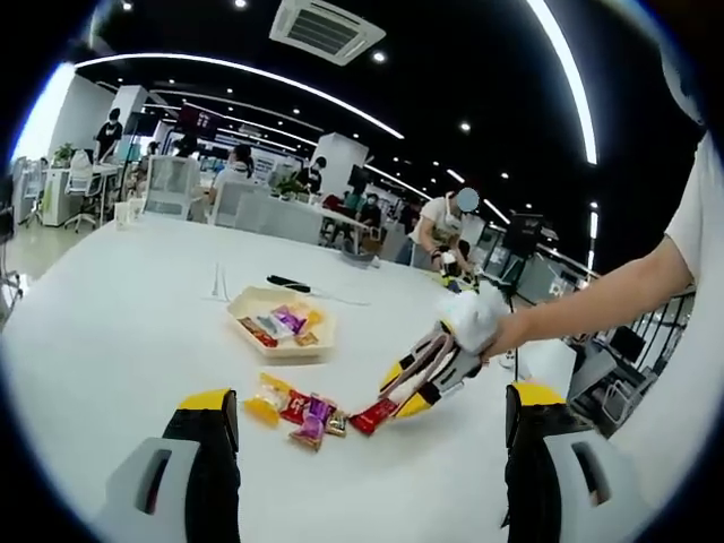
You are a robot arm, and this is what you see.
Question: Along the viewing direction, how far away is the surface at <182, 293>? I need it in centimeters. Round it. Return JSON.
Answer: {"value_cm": 38}

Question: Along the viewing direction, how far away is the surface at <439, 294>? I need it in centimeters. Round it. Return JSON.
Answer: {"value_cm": 115}

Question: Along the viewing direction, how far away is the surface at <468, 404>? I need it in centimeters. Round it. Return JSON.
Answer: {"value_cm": 40}

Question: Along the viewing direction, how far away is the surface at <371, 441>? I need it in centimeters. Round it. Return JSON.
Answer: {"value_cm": 26}

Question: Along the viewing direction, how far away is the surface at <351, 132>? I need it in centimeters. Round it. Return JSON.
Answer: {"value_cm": 495}

